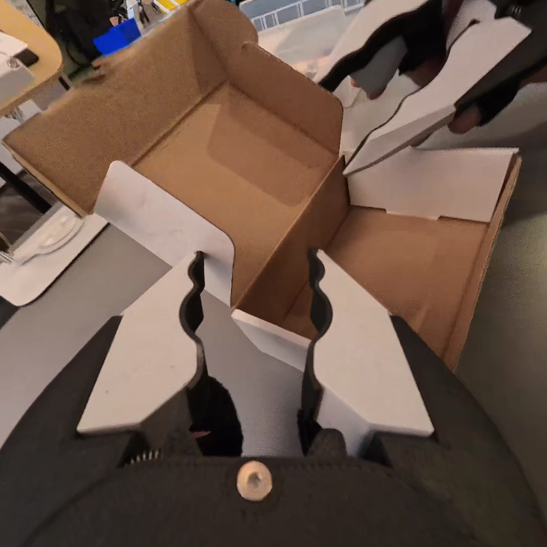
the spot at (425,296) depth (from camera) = 7.5 inches
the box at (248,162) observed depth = 8.0 inches
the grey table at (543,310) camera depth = 6.6 inches
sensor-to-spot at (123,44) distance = 80.7 inches
